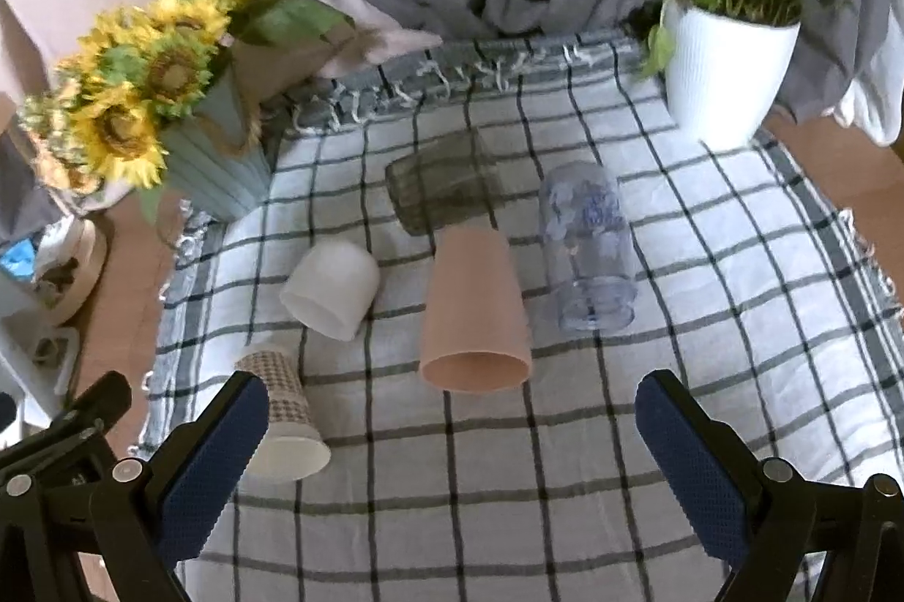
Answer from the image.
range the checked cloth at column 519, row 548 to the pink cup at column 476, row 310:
16.3 centimetres
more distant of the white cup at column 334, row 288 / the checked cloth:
the white cup
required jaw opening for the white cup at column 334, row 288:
6.6 centimetres
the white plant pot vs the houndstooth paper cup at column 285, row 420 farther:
the white plant pot
